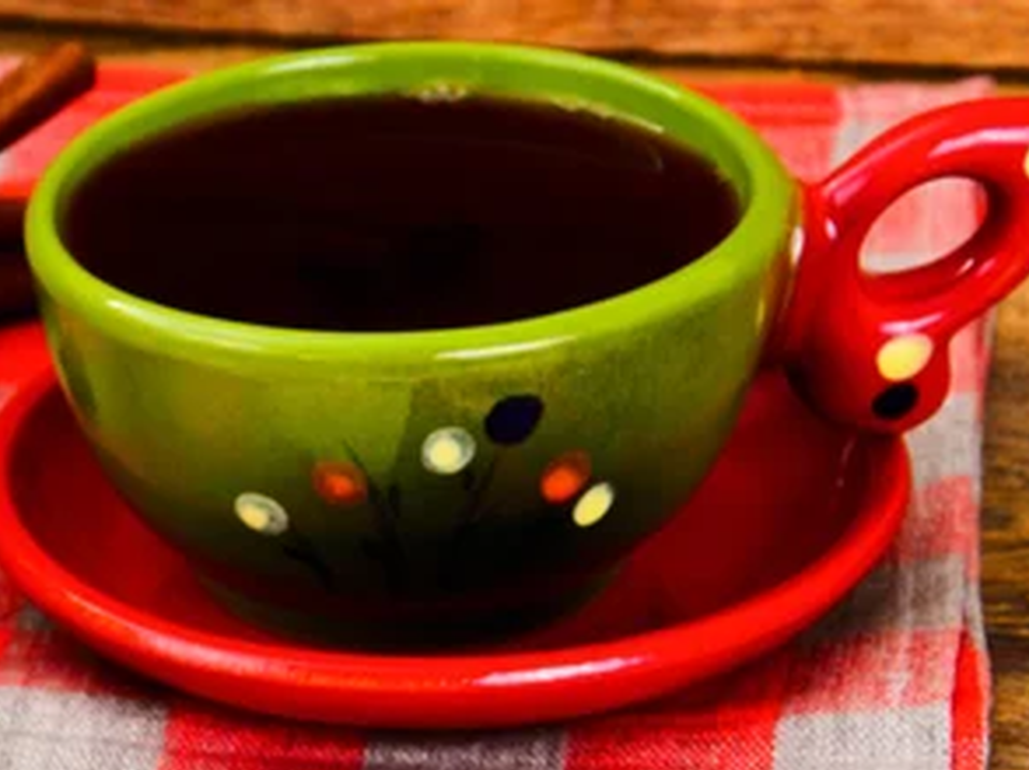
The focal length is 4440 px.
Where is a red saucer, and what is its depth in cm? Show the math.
Pixel: (547, 673)
Opposite edges: (22, 589), (869, 568)
Span in pixels = √((869 − 22)² + (589 − 568)²) = 847 px
Actual span ≈ 11.5 cm
Depth = focal length × actual span / span in pixels = 4440 × 11.5 / 847 = 60.3 cm
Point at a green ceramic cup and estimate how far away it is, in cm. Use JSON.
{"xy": [512, 400], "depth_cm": 55.2}
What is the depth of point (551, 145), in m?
0.594
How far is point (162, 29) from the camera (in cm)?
81.8
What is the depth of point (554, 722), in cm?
57.8
